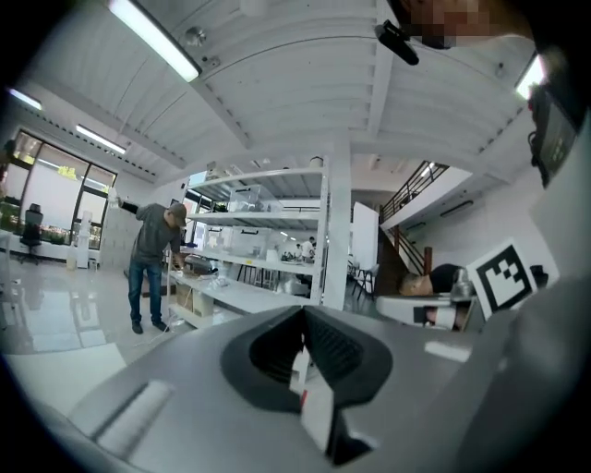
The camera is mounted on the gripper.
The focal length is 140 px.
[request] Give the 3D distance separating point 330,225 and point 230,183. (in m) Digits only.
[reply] 1.24
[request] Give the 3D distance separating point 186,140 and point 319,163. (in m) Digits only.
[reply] 2.64
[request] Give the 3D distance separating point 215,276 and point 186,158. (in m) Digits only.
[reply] 2.78
